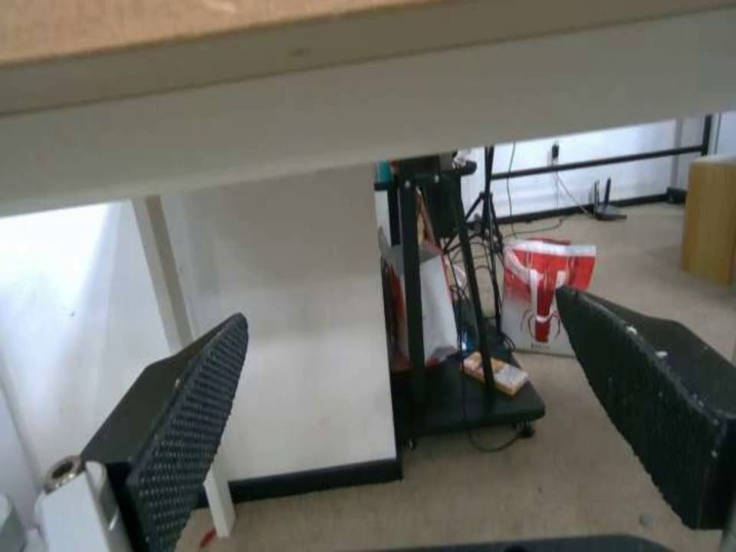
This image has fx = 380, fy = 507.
How much distance separates the camera from the point at (353, 369)?
1. 35.7 in 2. 17.0 in 3. 24.6 in
1

How much distance separates the camera from the point at (692, 511)?
1. 2.8 in 2. 4.4 in
1

How much distance separates the camera from the point at (82, 319)?
1. 15.6 in 2. 7.3 in 3. 33.5 in 4. 71.8 in
3

How much distance separates the camera from the point at (155, 41)?
1. 10.3 in 2. 5.2 in 3. 7.3 in 4. 14.4 in
2

How much distance separates the camera from the point at (489, 521)?
1. 54.9 in 2. 33.5 in
2

How much distance separates the camera from the point at (139, 214)?
1. 104.0 in 2. 27.7 in 3. 53.7 in 4. 14.3 in
2

How far back from the lens is the point at (503, 498)?
1. 35.3 in 2. 16.3 in
1

